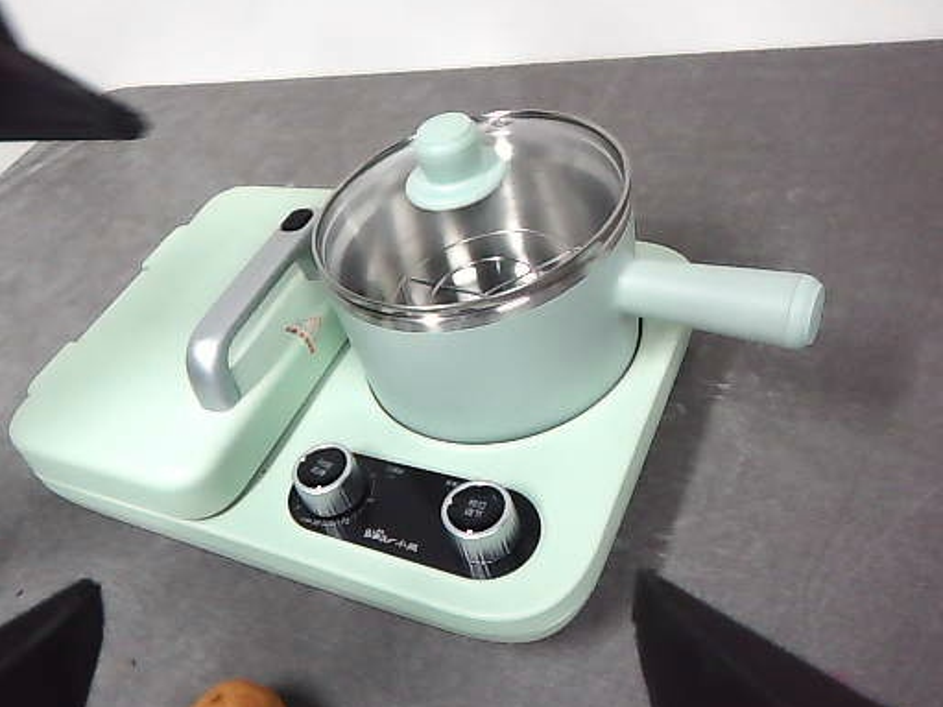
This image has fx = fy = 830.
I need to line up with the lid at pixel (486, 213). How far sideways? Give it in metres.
Right by 0.056 metres.
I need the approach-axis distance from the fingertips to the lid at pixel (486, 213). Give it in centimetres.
29.8 centimetres.
